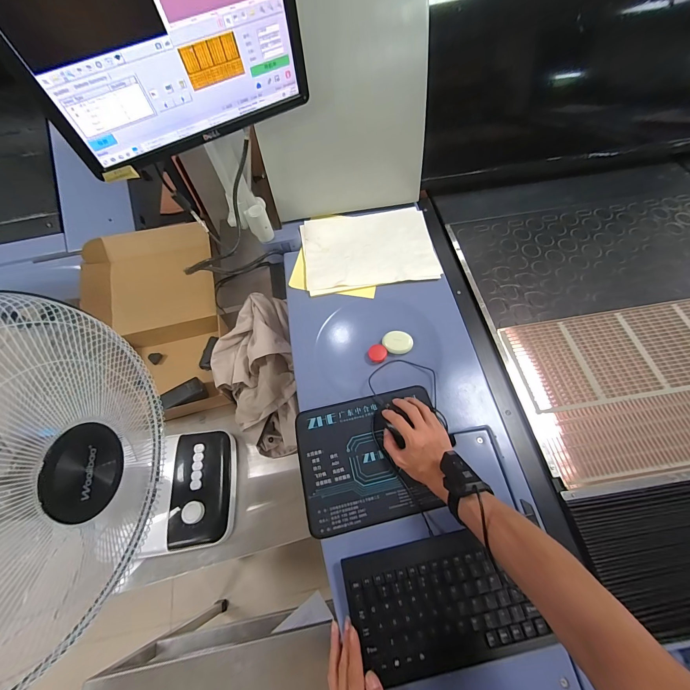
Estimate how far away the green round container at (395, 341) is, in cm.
65.9
